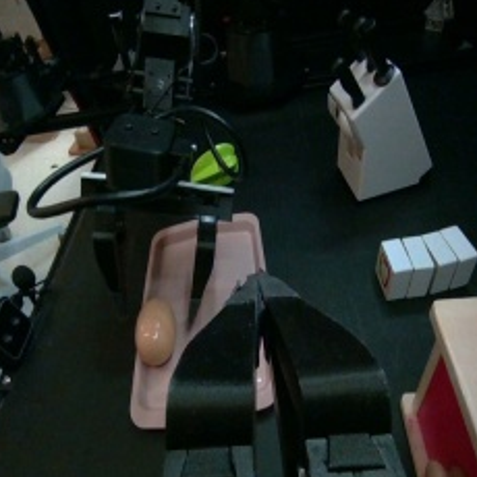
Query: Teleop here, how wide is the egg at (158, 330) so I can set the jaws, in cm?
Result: I'd put it at 3.8 centimetres.
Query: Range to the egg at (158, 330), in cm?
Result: It's 32.2 centimetres away.
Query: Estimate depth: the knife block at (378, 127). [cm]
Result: 38.7 centimetres from the camera.
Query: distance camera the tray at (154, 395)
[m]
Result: I'd say 0.321 metres.
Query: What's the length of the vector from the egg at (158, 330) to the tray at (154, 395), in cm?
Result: I'd say 4.8 centimetres.
